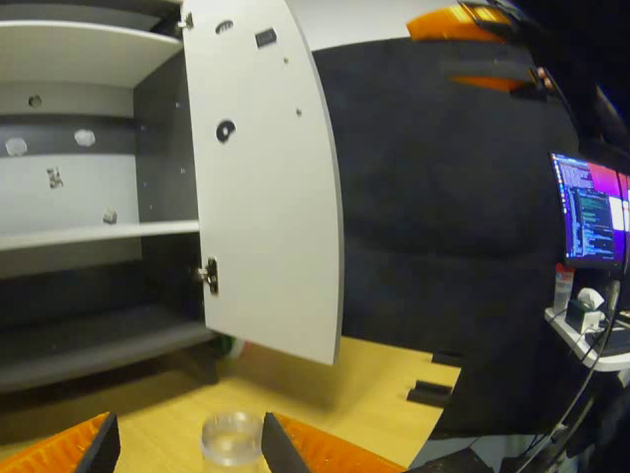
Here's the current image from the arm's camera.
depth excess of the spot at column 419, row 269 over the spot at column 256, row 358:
69.8 cm.
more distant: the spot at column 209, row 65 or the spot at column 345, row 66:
The spot at column 345, row 66.
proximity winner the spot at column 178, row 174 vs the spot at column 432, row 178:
The spot at column 178, row 174.
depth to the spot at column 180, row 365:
52.4 cm.
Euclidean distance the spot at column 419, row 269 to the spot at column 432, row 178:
41.3 cm.
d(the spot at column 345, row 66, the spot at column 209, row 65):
118.2 cm.
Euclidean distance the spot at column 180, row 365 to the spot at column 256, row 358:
15.5 cm.
